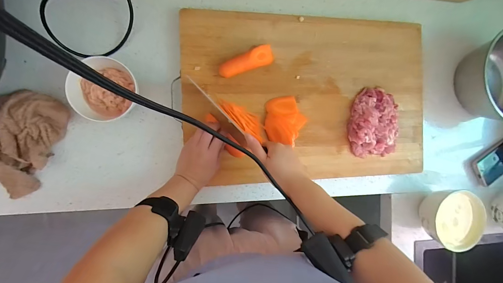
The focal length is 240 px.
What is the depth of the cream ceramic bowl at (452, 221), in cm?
57.9
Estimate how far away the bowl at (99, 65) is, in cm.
46.1
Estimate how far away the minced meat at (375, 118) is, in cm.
54.9
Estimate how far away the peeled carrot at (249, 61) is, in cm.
49.3
